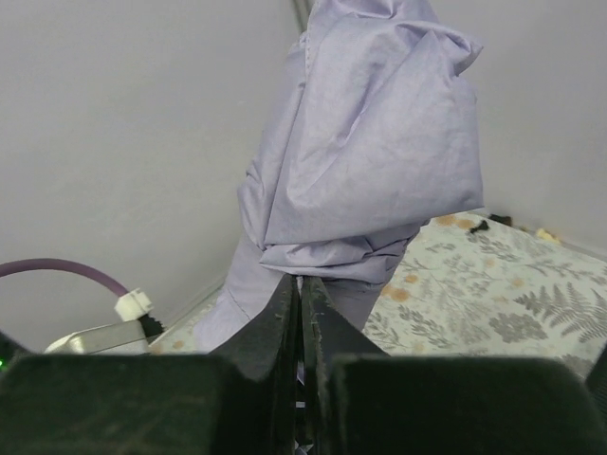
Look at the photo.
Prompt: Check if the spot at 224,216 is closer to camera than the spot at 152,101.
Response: No.

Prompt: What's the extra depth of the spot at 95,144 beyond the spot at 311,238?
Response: 52.2 cm.

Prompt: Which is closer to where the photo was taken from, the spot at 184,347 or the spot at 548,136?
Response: The spot at 548,136.

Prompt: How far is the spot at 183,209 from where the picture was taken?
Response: 79.5 cm.

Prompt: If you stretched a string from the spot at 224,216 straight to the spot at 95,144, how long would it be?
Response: 28.9 cm.

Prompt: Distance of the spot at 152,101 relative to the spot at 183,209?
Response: 20.8 cm.

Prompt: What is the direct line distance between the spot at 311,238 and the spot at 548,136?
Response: 60.6 cm.

